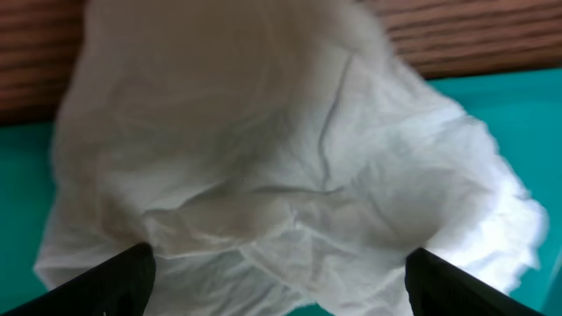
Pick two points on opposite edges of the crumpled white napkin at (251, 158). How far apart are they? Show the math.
Actual span ≈ 15.8 cm
Endpoints: (52, 158), (502, 158)
Apparent span = 502 − 52 = 450 px
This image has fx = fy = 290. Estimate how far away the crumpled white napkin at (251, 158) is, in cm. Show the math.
Distance from the camera = focal length × actual span ÷ apparent span = 290 × 15.8 ÷ 450 = 10.2 cm
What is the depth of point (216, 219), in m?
0.097
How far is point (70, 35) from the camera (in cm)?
8.3
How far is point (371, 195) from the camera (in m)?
0.103
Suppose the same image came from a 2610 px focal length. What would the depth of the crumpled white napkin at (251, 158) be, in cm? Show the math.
Distance from the camera = focal length × actual span ÷ apparent span = 2610 × 15.8 ÷ 450 = 91.6 cm
